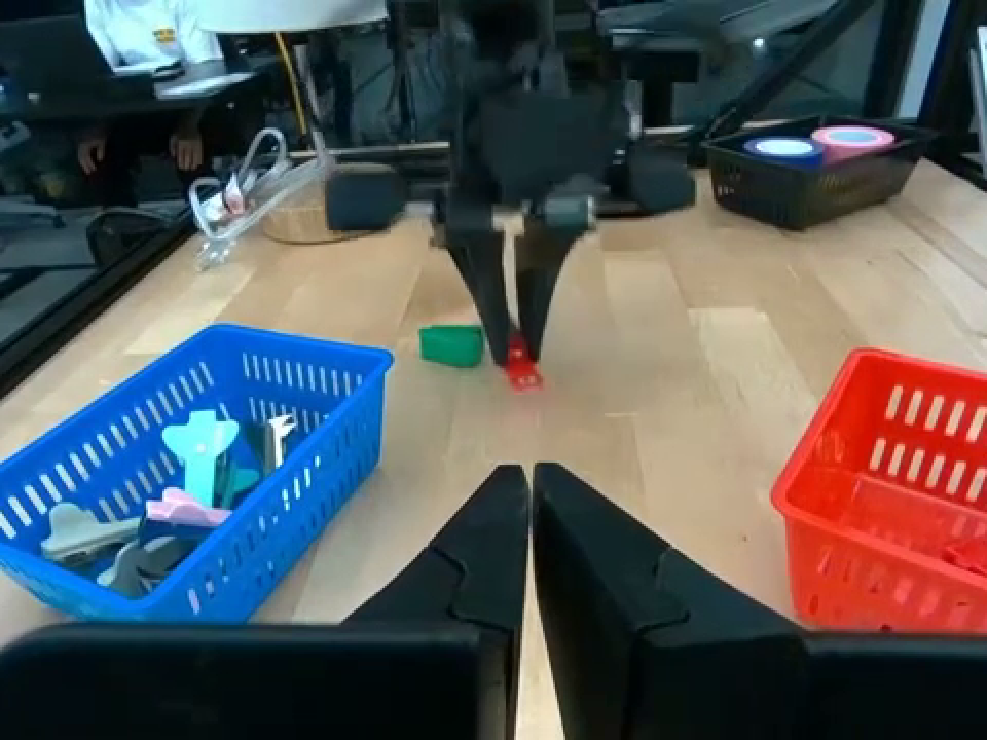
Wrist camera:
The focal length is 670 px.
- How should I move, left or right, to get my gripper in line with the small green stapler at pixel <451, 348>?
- Relative to my fingers, the small green stapler at pixel <451, 348> is on my left.
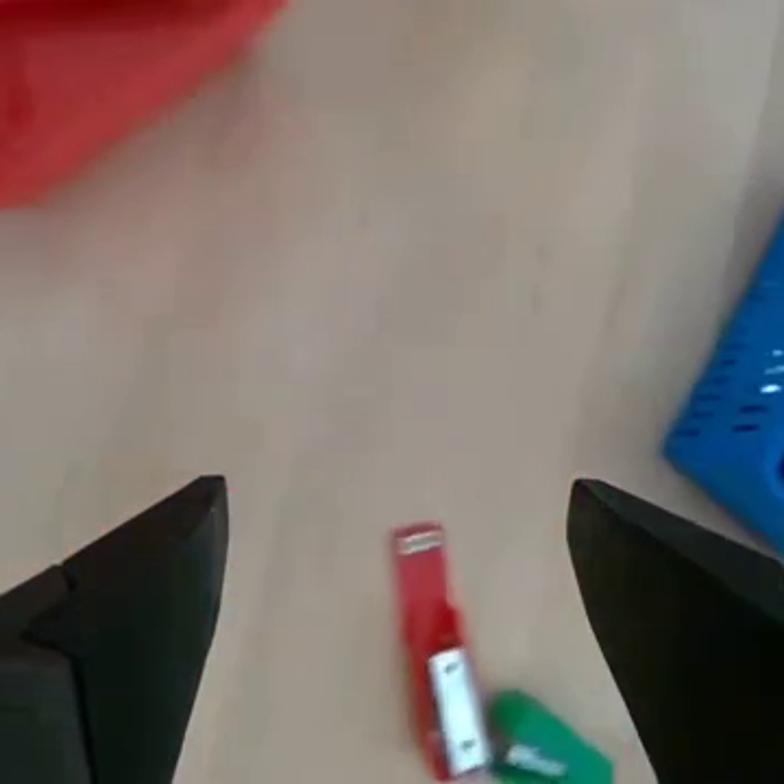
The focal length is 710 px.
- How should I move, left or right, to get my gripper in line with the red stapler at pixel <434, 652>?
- Relative to my fingers, the red stapler at pixel <434, 652> is on my right.
